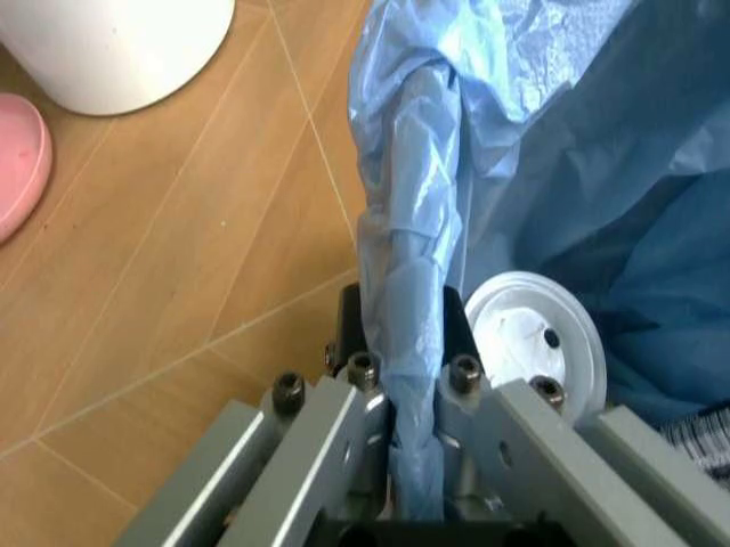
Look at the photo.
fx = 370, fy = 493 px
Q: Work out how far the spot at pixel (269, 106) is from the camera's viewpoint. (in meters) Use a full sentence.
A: In camera coordinates, the spot at pixel (269, 106) has a depth of 0.548 meters.
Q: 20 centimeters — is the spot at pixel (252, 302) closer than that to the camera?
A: No.
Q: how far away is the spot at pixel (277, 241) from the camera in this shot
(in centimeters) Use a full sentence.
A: Along the camera's viewing axis, the spot at pixel (277, 241) is 47.4 centimeters out.
